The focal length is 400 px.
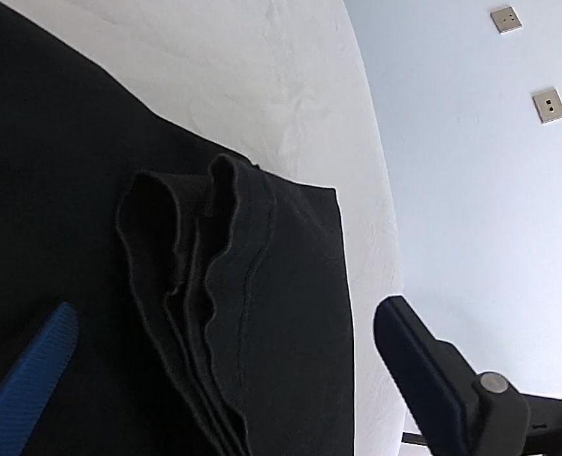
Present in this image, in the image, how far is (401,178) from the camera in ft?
4.365

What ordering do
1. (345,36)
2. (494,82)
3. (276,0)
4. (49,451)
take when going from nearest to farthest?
(49,451), (276,0), (345,36), (494,82)

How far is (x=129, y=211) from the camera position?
0.425 feet

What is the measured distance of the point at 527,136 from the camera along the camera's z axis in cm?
112.9

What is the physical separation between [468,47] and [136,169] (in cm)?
145.7

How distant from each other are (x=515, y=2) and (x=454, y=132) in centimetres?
59.2

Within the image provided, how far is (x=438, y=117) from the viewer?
4.194ft

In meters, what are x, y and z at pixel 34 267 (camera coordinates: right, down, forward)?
(-0.069, 0.013, 0.097)

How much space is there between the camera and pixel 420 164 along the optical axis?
1.302m

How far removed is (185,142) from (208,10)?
4.46 inches

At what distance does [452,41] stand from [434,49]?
0.259 ft

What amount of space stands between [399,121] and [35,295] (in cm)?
140.0

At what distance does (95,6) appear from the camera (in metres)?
0.143

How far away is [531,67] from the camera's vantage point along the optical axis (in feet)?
3.668

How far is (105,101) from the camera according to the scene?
128mm

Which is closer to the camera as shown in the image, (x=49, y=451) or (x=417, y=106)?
(x=49, y=451)

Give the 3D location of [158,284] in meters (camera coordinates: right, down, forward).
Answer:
(-0.041, 0.020, 0.131)

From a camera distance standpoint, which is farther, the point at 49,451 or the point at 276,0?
the point at 276,0

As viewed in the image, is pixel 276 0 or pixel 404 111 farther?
pixel 404 111

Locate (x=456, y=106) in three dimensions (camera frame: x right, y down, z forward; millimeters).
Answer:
(618, -398, 1248)

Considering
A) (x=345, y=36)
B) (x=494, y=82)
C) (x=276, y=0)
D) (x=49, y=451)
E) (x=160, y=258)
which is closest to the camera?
(x=49, y=451)

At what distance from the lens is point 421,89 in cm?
131.2

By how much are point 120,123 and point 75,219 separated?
42 millimetres
